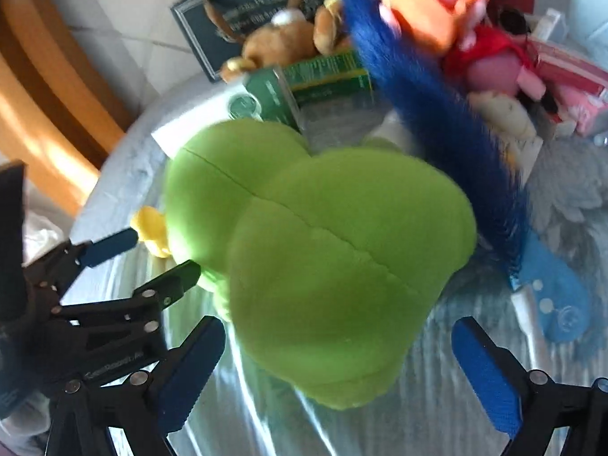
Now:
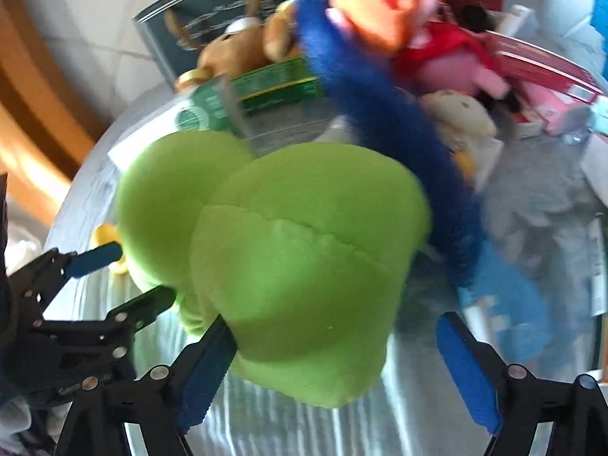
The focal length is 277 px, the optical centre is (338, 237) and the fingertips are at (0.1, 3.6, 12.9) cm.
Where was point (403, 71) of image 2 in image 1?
[453, 71]
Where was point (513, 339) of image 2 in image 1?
[556, 322]
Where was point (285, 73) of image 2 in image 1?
[335, 66]
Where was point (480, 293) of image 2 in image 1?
[525, 280]
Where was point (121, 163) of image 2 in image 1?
[164, 148]
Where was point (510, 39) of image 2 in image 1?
[547, 44]
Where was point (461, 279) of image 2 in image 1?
[508, 268]
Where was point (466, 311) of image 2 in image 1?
[512, 297]
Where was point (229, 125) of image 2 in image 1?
[282, 113]
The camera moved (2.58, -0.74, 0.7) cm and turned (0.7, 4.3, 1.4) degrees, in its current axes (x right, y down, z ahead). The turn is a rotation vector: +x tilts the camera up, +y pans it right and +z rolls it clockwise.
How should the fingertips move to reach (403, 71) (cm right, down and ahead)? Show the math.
Match in image 1: (453, 71)
Lens distortion: too large to triangulate
Depth by eye ≈ 19.4 cm
Right of the camera ≈ 5.4 cm
Down from the camera ≈ -13.7 cm
Offset = (right, down, depth) - fingertips = (5.4, -13.7, 19.4) - (0.1, 3.6, 12.9) = (5.3, -17.3, 6.5) cm
Between the fingers? no
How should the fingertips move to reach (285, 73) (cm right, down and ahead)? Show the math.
Match in image 1: (335, 66)
Lens distortion: too large to triangulate
Depth by eye ≈ 23.1 cm
Right of the camera ≈ -5.2 cm
Down from the camera ≈ -15.9 cm
Offset = (right, down, depth) - fingertips = (-5.2, -15.9, 23.1) - (0.1, 3.6, 12.9) = (-5.3, -19.5, 10.2) cm
Between the fingers? no
